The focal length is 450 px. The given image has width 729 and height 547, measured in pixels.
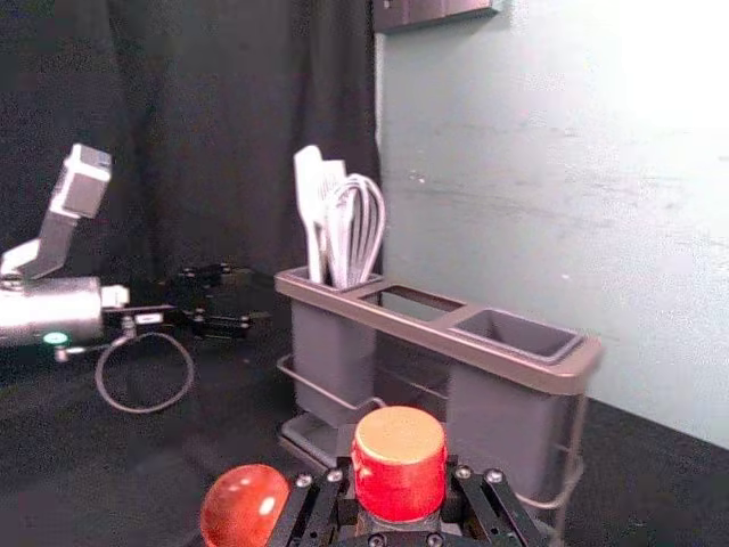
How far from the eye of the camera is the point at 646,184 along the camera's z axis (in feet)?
2.17

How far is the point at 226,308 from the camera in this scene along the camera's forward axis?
0.72 m

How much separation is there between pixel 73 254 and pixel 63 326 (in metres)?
0.43

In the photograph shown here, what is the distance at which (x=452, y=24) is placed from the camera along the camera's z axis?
813 millimetres

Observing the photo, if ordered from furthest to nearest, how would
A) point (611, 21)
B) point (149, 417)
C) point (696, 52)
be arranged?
point (611, 21) → point (696, 52) → point (149, 417)

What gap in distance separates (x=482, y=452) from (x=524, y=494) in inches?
1.22

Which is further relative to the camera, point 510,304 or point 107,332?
point 510,304

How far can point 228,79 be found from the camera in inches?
32.89

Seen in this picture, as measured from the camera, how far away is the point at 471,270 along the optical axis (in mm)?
913

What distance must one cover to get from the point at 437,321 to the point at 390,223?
76.9 centimetres

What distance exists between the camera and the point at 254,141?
2.925ft

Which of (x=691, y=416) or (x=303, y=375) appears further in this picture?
(x=691, y=416)

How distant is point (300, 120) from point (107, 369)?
599 mm

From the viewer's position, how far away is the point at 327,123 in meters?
0.93

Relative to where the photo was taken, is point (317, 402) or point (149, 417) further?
point (149, 417)

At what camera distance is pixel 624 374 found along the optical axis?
74.9 cm

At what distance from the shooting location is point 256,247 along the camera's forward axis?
0.96m

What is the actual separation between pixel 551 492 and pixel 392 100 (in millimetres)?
847

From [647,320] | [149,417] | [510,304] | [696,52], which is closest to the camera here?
[149,417]

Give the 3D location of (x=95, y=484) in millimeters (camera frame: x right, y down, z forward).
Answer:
(-218, 171, 360)

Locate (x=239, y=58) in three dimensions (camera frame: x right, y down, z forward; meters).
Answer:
(-0.231, -0.403, 0.831)

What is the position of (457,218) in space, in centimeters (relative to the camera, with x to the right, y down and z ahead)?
(18.8, -11.4, 90.5)

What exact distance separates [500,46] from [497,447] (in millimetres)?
720
